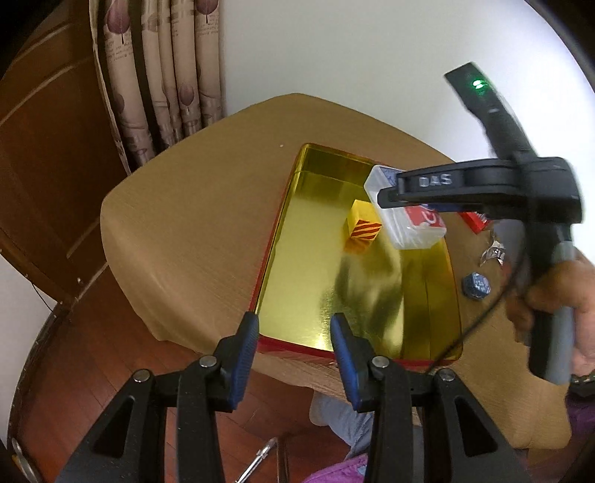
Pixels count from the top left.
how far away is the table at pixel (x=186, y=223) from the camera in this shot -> About 9.8 inches from the camera.
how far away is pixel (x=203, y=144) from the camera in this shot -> About 13.6 inches from the camera.
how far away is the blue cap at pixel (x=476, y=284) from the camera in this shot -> About 8.8 inches from the camera.
